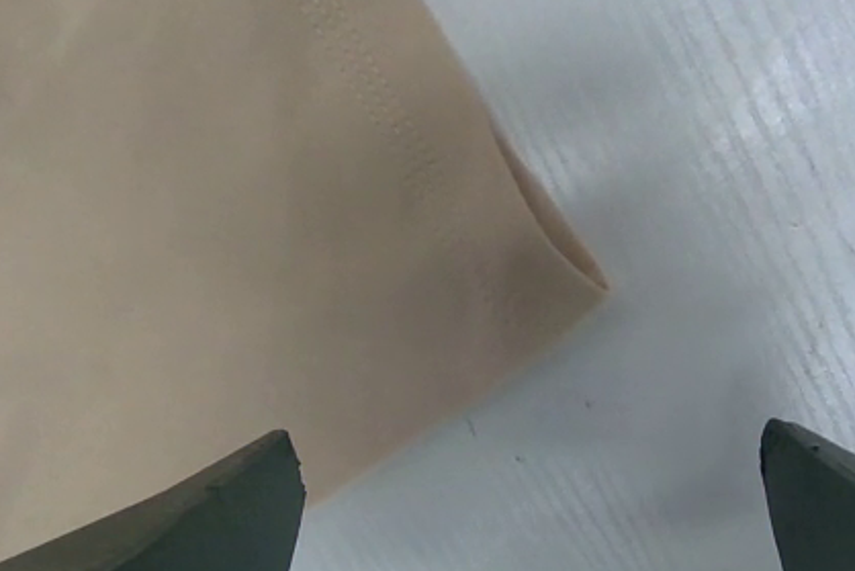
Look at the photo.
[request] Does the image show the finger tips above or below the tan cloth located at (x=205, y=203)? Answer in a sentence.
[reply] In the image, the finger tips are below the tan cloth located at (x=205, y=203).
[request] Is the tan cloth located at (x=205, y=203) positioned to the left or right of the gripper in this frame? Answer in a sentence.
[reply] To line up with the tan cloth, the gripper must shift left.
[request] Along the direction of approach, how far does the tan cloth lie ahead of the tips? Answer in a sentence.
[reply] Moving straight along its axis, the tool tip reaches the level of the tan cloth after 5.6 cm.
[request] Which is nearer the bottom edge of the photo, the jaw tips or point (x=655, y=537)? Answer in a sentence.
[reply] Point (x=655, y=537) is closer to the bottom edge than the jaw tips.
